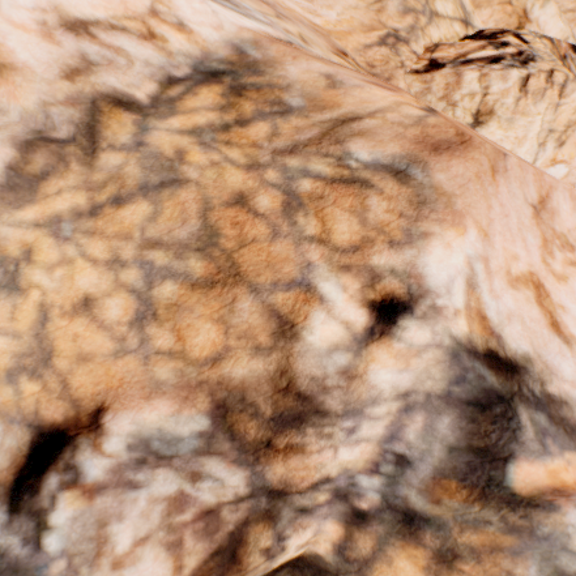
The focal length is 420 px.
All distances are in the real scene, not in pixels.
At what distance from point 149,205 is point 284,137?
1.03 m

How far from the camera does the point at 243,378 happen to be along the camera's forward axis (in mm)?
2263

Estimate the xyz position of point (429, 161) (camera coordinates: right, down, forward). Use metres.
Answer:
(0.96, -0.86, 2.75)

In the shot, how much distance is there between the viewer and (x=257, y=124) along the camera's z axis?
9.91 feet

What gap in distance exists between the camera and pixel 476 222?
8.53 feet

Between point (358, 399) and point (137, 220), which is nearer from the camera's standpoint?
point (358, 399)

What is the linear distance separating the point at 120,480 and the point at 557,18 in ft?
41.0

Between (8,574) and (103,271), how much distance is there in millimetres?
1602

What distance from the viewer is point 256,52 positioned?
3.52 m

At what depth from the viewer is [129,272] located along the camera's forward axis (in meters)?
2.57

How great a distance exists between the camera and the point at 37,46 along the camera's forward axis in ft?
9.91

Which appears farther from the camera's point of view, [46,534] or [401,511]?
[401,511]

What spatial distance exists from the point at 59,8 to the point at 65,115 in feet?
2.89

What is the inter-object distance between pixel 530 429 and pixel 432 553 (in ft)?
3.45

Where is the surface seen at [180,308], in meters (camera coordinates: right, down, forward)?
(-0.60, 0.12, 2.41)

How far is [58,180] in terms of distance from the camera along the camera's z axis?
292 centimetres

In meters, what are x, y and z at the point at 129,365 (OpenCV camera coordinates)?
(-0.85, 0.42, 2.34)

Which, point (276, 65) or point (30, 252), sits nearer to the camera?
point (30, 252)

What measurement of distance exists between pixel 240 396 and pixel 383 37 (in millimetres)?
7030

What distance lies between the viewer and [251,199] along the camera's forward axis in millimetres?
2636

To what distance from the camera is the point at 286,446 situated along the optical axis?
7.96 feet

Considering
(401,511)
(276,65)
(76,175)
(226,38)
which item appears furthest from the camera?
(226,38)

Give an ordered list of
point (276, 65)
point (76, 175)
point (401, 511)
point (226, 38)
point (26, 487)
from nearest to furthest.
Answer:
point (26, 487)
point (401, 511)
point (76, 175)
point (276, 65)
point (226, 38)
